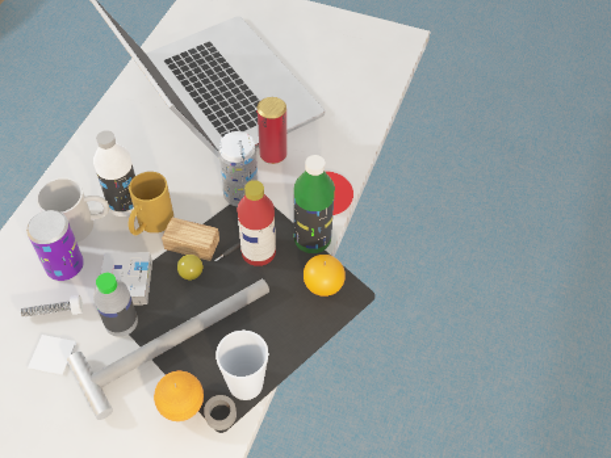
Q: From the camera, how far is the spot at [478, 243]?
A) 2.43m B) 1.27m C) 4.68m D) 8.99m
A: A
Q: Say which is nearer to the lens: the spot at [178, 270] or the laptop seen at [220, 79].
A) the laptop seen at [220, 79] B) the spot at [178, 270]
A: B
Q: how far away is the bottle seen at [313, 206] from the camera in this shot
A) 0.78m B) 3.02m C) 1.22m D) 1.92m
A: C
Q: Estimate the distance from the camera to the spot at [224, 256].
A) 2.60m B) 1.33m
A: B
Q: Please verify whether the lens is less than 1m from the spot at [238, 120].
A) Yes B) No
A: B
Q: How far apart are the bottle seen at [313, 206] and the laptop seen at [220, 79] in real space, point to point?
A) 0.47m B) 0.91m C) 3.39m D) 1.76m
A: A
